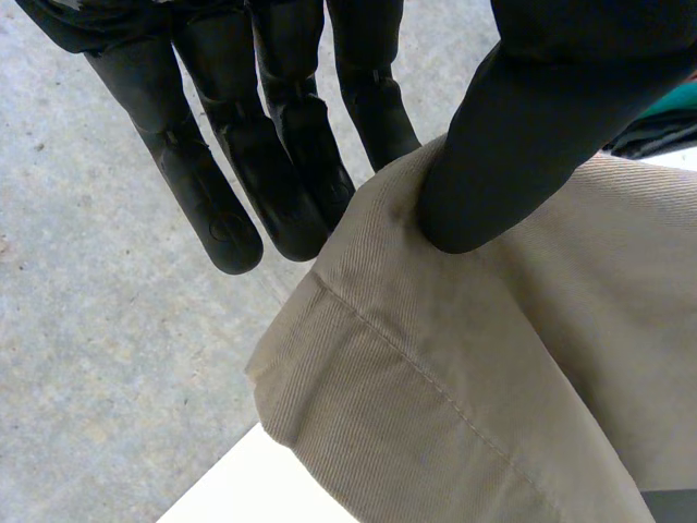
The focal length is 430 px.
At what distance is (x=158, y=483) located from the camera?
59.4 centimetres

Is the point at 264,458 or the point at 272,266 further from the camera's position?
the point at 272,266

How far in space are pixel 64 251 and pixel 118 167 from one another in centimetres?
13.5

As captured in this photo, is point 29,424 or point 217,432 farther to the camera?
point 217,432

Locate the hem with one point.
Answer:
(359, 328)

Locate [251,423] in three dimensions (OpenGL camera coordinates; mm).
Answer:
(-152, -243, -656)

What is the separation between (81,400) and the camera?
56.0cm

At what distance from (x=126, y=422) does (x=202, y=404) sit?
10.0 centimetres

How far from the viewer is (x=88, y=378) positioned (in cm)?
56.6

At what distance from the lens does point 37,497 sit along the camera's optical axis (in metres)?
0.53

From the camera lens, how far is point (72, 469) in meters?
0.55

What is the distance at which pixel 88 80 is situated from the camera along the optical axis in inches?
23.21

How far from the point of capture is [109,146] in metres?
0.59

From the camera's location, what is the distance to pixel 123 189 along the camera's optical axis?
0.60 metres

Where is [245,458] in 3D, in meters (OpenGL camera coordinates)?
(-0.143, -0.265, -0.585)

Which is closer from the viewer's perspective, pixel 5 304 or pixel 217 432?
pixel 5 304

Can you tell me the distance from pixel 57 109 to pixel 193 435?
48.9cm

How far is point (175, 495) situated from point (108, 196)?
1.417 feet
